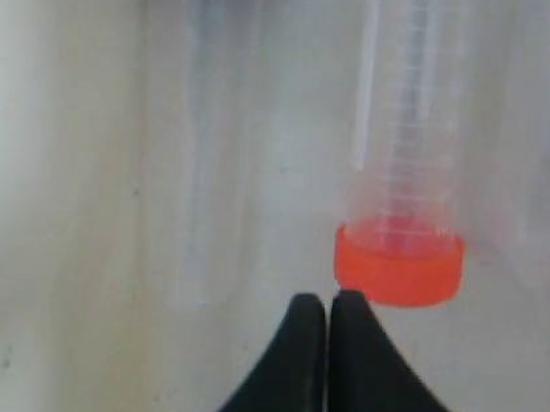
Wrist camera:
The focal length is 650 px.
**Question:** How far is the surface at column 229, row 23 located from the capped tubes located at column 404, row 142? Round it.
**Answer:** Somewhere around 6 cm.

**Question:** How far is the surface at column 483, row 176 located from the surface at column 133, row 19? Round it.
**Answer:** Somewhere around 11 cm.

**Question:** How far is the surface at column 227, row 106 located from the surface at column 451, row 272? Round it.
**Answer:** Somewhere around 8 cm.

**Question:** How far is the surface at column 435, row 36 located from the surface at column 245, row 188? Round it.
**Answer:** Somewhere around 7 cm.

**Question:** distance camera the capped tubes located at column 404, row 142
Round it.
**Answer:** The capped tubes located at column 404, row 142 sits about 19 cm away.

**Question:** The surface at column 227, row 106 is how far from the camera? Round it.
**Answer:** I'd say 19 cm.

